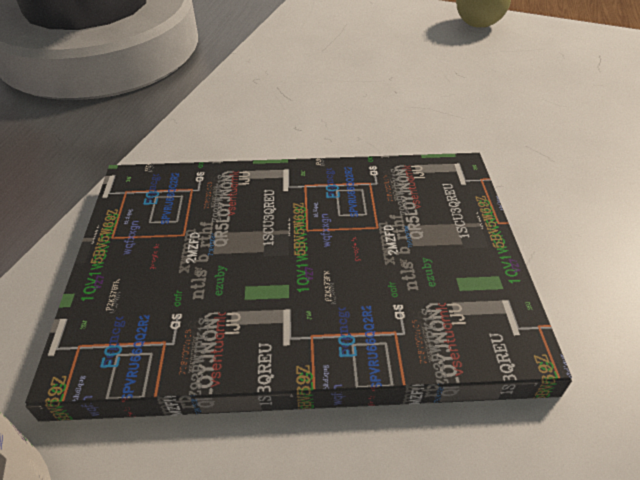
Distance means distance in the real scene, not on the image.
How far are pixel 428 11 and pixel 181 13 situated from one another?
0.198 meters

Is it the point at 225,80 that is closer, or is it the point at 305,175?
the point at 305,175

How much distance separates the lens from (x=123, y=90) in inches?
13.84

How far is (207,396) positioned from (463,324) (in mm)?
101

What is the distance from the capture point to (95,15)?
34.2 centimetres

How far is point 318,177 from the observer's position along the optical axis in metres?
0.272

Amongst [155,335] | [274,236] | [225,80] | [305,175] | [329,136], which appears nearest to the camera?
[155,335]

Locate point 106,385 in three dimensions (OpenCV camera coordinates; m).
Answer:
(-0.077, 0.052, 0.193)

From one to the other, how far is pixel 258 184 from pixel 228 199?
1.8 centimetres

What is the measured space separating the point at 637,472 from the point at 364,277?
118mm

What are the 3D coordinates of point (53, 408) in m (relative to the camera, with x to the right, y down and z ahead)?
(-0.095, 0.060, 0.191)

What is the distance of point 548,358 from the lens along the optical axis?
19.9 centimetres

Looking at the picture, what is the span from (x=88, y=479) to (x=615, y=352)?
8.03 inches

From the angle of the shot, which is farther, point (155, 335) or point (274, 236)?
point (274, 236)

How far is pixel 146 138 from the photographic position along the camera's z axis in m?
0.318

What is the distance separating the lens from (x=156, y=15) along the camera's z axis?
35.8 centimetres

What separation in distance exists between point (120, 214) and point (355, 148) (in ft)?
0.440

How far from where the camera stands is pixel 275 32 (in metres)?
0.411

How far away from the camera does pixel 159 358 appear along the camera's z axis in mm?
201

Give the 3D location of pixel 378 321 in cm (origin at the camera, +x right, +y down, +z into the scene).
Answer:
(2.3, 3.2, 21.1)

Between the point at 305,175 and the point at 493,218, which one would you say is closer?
the point at 493,218

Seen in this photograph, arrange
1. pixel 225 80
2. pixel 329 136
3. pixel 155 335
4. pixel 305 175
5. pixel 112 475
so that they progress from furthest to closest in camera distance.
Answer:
1. pixel 225 80
2. pixel 329 136
3. pixel 305 175
4. pixel 155 335
5. pixel 112 475

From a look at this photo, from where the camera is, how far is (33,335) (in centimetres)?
22.3
